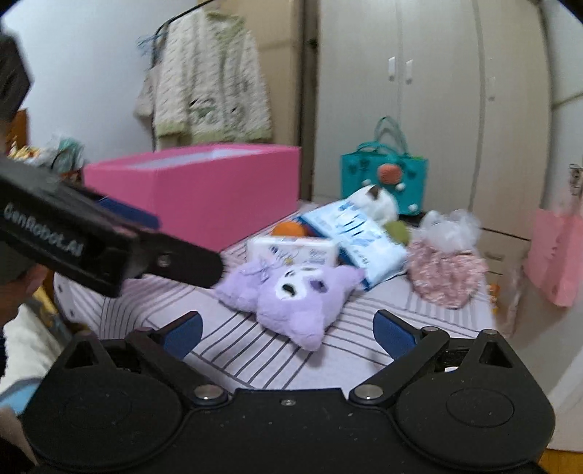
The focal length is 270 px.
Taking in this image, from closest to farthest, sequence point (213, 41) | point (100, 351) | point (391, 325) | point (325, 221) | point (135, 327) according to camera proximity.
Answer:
point (100, 351) → point (391, 325) → point (135, 327) → point (325, 221) → point (213, 41)

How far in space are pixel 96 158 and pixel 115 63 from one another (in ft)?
1.836

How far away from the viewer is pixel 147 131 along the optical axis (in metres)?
1.367

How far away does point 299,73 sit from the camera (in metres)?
1.154

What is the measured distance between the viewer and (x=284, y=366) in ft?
0.549

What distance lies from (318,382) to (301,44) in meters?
1.481

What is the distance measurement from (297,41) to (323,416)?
1.497 metres

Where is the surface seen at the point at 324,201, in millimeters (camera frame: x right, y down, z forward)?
(169, -228, 1200)

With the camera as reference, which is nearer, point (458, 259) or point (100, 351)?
point (100, 351)

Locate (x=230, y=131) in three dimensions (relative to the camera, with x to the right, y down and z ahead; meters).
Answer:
(-0.247, -0.522, 1.075)

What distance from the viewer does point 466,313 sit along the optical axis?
0.717 ft

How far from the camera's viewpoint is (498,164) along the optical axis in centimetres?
81.0

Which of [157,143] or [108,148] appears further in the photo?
[108,148]

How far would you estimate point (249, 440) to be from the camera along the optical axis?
4.3 centimetres

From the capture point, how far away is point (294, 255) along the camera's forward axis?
250 millimetres

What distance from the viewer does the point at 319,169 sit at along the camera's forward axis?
1152 mm

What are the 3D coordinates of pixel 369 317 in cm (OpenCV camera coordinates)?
(6.9, 5.5, 21.7)

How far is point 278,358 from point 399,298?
0.445 feet

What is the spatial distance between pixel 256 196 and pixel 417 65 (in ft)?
3.211

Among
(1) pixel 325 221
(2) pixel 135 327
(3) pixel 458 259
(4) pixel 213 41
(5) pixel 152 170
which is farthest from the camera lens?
(4) pixel 213 41

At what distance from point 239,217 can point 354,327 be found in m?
0.206

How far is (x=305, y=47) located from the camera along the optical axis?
1127 mm

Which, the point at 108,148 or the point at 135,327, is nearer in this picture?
the point at 135,327
